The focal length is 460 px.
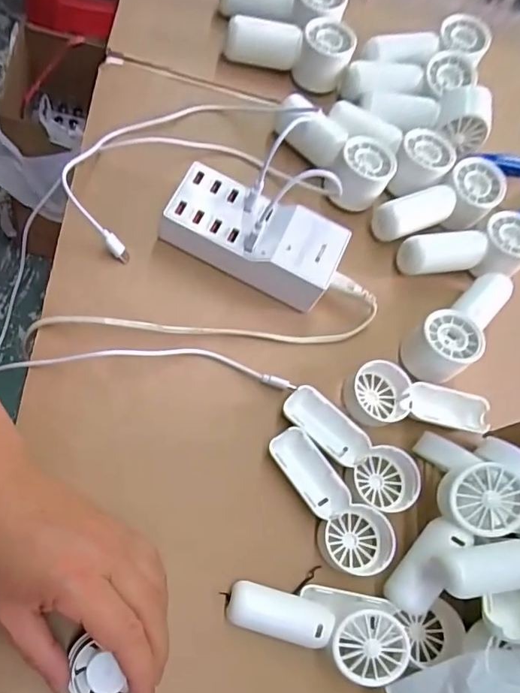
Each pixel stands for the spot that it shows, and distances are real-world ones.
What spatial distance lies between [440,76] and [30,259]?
0.888 metres

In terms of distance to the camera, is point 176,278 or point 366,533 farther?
point 176,278

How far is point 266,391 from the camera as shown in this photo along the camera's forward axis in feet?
1.181

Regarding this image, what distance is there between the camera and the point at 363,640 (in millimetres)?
274

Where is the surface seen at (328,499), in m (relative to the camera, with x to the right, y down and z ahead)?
(0.046, 0.114, 0.334)

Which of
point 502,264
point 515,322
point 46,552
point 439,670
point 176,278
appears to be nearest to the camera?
point 46,552

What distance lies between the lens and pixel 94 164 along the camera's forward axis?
40.8 cm

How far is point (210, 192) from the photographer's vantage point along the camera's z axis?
0.397 meters

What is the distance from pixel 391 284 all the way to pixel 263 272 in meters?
0.125

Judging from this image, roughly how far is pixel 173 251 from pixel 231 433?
0.154 metres

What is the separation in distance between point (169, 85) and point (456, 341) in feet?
1.079

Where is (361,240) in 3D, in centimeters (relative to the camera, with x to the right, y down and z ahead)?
(7.6, -7.8, 47.0)

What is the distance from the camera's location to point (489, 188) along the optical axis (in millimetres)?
491

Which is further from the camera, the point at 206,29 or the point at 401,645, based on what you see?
the point at 206,29

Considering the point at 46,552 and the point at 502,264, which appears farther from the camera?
the point at 502,264

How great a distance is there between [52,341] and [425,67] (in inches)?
16.42

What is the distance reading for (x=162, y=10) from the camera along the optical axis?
1.700 feet

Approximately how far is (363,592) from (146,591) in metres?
0.156

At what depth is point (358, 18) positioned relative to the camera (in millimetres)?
603

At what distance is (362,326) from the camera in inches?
16.34

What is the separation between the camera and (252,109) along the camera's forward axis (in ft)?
1.552

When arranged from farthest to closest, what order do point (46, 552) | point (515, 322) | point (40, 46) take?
point (40, 46)
point (515, 322)
point (46, 552)

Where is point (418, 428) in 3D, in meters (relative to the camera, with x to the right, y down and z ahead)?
(0.115, 0.072, 0.389)
